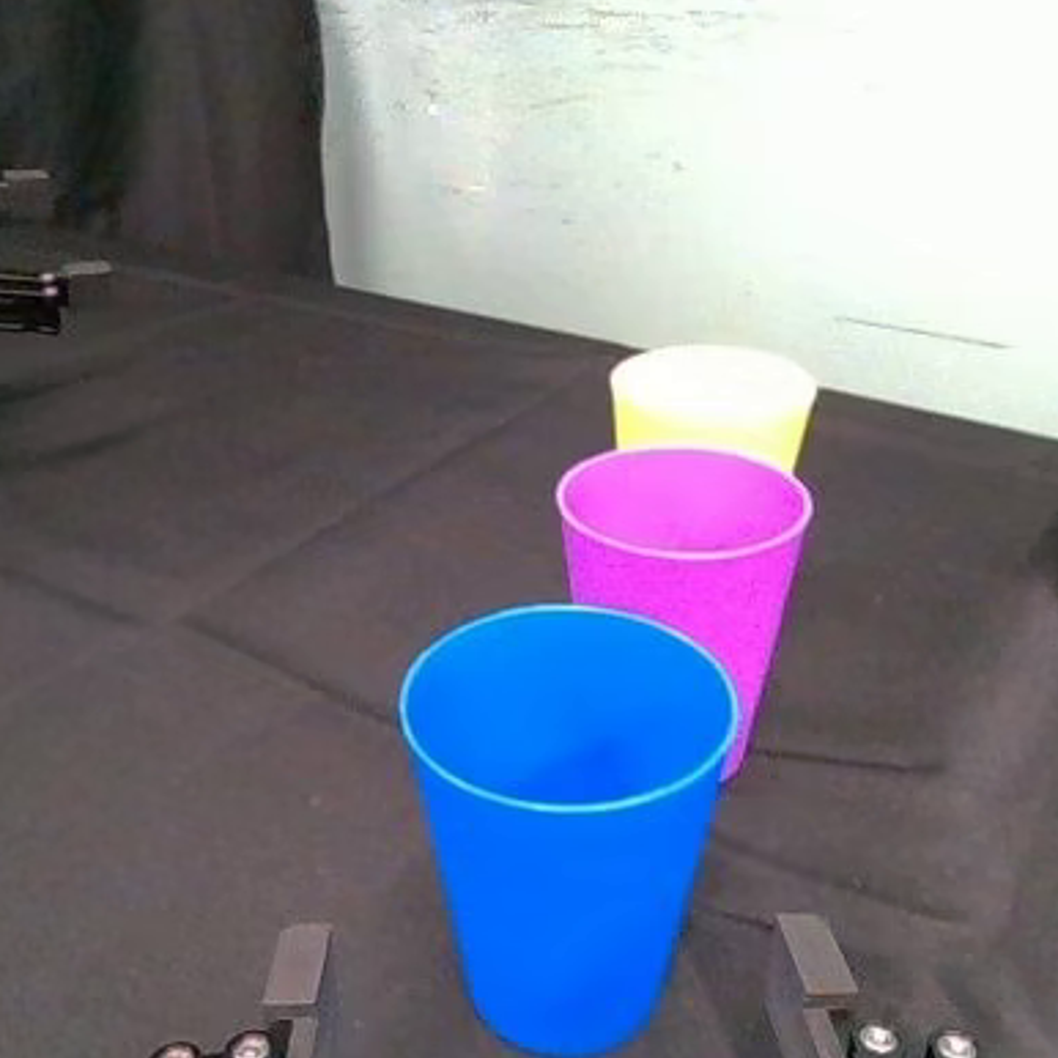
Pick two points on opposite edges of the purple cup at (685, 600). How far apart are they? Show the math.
Actual size ~ 5.5 cm
Endpoints: (569, 569), (781, 627)
Apparent size = sqrt((781 - 569)**2 + (627 - 569)**2) = 220 px
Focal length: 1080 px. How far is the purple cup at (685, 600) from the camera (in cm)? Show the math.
Depth = focal length * actual size / apparent size = 1080 * 5.5 / 220 = 27.0 cm
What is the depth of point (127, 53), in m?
0.88
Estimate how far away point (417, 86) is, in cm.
93.3
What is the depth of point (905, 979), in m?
0.25
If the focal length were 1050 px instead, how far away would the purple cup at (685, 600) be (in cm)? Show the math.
Depth = focal length * actual size / apparent size = 1050 * 5.5 / 220 = 26.2 cm
